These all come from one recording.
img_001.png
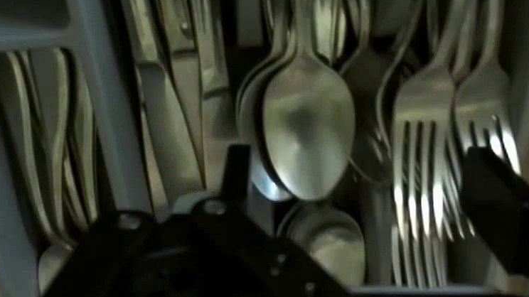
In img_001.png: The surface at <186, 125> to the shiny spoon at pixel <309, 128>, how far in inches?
2.2 in.
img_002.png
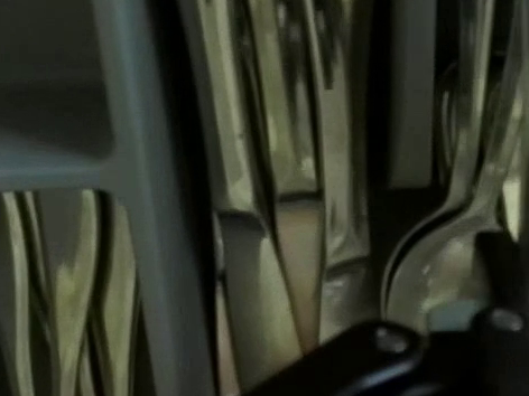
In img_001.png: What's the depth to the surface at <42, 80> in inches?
9.1 in.
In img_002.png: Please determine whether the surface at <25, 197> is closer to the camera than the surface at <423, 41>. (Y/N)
N.
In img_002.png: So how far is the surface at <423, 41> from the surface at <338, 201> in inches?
1.8 in.
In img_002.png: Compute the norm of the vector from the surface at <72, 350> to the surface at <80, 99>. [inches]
2.8 in.
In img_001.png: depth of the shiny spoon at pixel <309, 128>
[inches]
8.8 in.
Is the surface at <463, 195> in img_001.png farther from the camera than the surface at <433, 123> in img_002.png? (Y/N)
N.
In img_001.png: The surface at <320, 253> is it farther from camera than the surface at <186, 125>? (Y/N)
Y.
